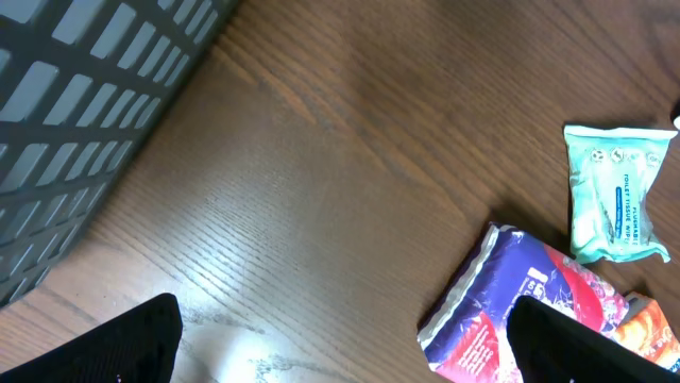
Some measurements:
Relative to the jaws, the side-to-side position of the orange packet at pixel (643, 334) is 270 mm right.
The distance from the camera to the green packet at pixel (617, 154) is 292 mm.
The tool-frame vertical offset from the gripper line to the orange packet at pixel (643, 334) comes out to 178 mm down.
